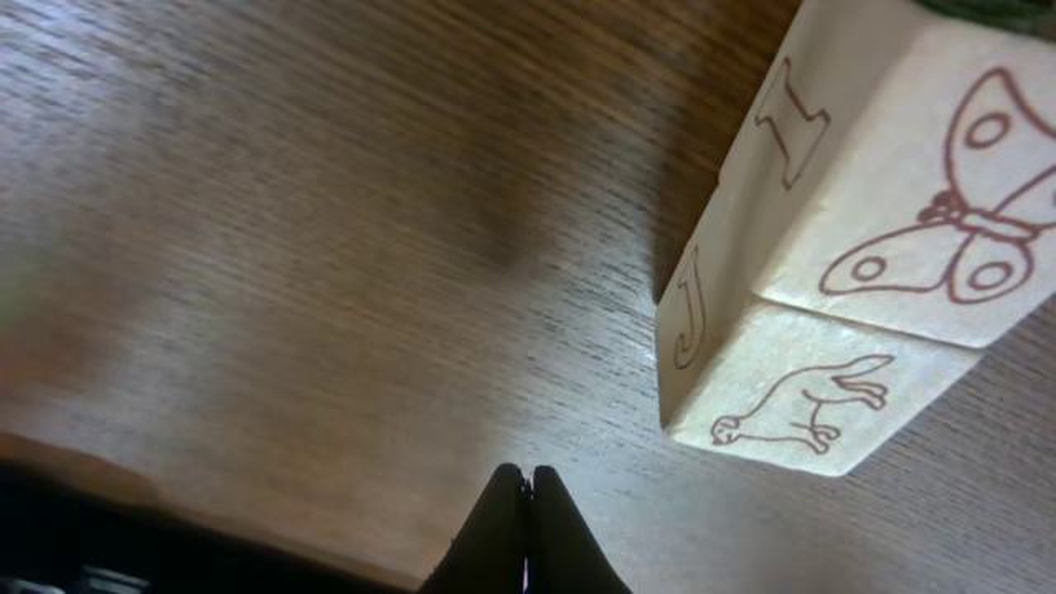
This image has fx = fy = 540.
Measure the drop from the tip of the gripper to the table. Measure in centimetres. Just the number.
3.1
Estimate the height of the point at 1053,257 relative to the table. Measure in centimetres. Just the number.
3.1
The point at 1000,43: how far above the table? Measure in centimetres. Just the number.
3.0
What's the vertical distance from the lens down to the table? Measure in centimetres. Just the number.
8.0
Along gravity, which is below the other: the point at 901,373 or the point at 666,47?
point at 666,47
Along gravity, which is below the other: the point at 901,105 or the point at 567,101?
point at 567,101
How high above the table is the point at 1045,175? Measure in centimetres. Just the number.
3.1
